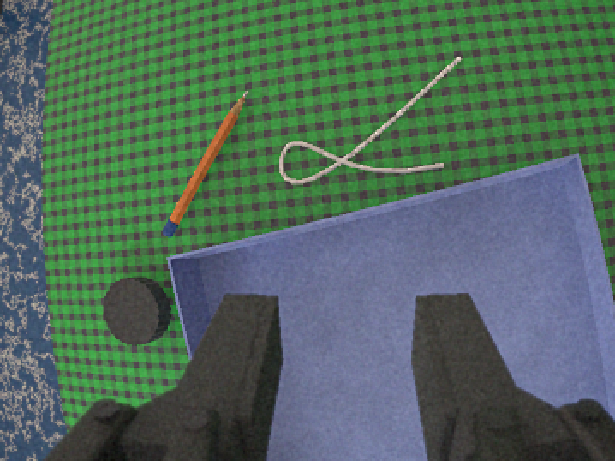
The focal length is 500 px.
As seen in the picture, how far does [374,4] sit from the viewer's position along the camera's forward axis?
349 millimetres

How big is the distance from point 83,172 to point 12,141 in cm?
154.1

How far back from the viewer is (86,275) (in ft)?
1.339

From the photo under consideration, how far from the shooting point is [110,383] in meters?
0.401

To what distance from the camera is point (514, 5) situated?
32.2 cm

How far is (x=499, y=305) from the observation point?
0.321 meters

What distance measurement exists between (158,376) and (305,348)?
132mm

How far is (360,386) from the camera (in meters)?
0.344

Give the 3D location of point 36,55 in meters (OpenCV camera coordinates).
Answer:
(-1.040, -0.637, 1.610)

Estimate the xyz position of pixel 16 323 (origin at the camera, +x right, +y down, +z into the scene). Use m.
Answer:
(-1.076, 0.359, 1.602)

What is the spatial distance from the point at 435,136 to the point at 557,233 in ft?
0.363

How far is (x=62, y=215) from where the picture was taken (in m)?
0.417

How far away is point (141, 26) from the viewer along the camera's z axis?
40.1 cm
